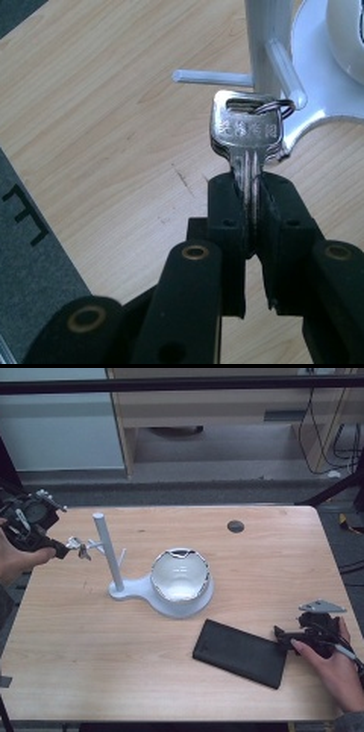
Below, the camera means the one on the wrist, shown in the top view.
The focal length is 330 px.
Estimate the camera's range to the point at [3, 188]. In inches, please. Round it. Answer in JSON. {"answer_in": 44}
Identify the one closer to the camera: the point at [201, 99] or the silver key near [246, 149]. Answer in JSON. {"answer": "silver key near [246, 149]"}
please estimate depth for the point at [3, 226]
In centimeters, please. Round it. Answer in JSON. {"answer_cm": 110}
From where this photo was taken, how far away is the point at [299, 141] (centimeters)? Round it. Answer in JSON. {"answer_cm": 32}
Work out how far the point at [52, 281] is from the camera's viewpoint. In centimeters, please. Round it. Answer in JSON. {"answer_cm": 104}
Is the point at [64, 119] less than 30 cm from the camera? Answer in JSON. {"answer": false}
